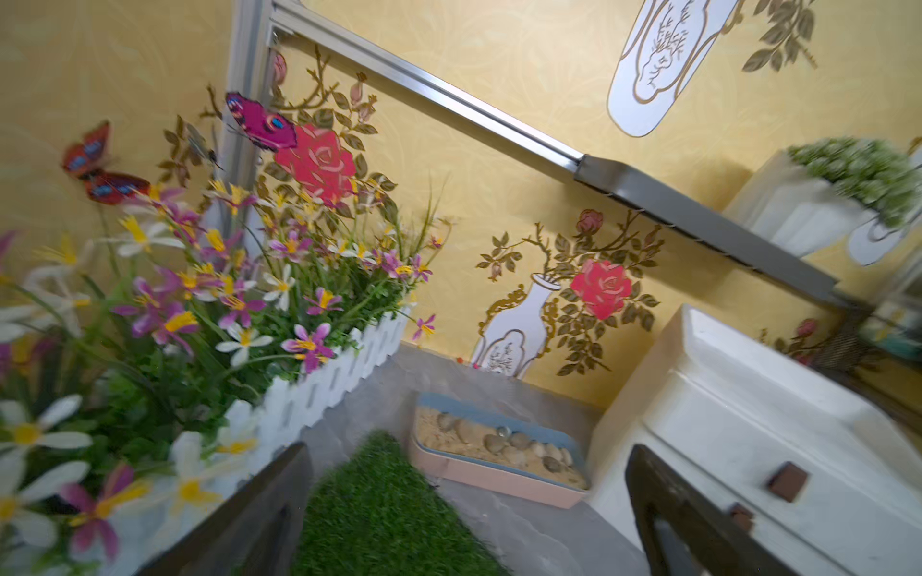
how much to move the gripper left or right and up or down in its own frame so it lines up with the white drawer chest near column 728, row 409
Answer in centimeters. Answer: To line the gripper up with the white drawer chest near column 728, row 409 in its own frame, it should move 31.5 cm right and 21.4 cm down.
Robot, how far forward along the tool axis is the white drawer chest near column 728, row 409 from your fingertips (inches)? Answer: The white drawer chest near column 728, row 409: 8.4 in.
